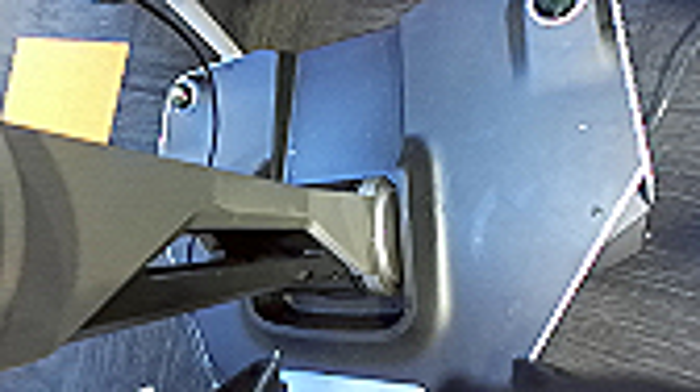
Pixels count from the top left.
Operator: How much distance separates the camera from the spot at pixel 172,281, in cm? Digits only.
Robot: 17
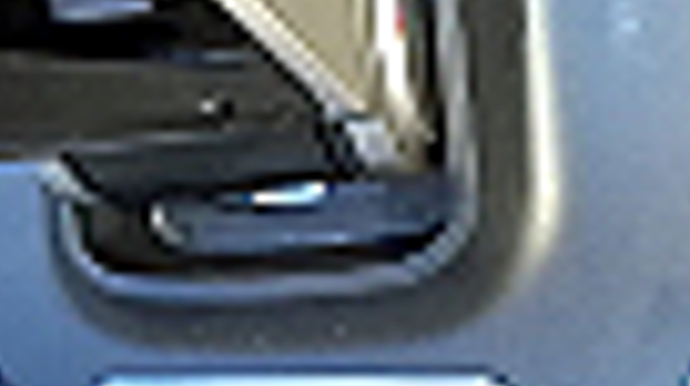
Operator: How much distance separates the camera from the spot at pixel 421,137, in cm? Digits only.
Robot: 39
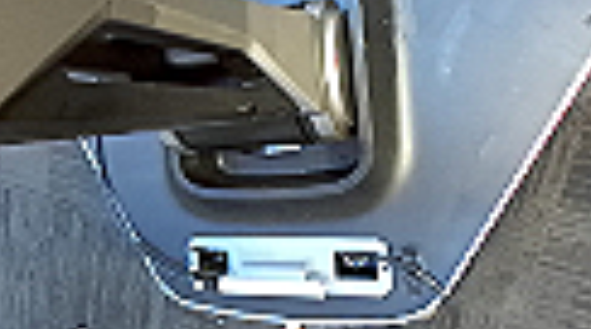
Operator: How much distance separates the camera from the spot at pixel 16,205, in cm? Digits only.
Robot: 106
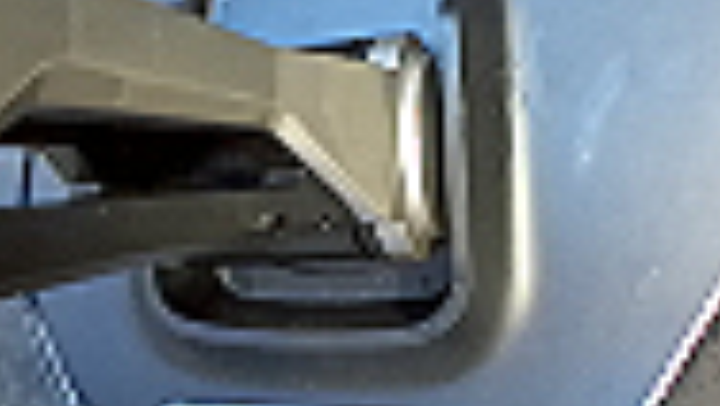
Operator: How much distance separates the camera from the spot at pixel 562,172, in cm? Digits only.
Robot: 39
